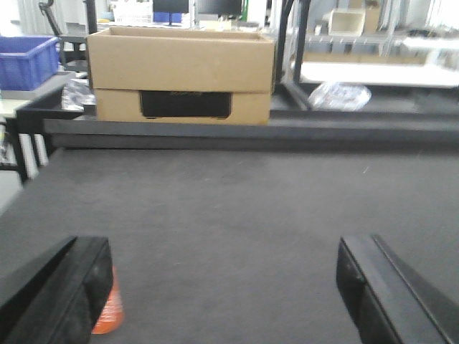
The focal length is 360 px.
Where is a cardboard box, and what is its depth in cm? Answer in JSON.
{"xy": [181, 74], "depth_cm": 88.8}
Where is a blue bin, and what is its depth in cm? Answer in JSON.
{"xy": [28, 60], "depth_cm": 141.1}
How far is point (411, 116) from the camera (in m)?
1.210
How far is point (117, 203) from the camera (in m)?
0.709
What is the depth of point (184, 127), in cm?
92.3
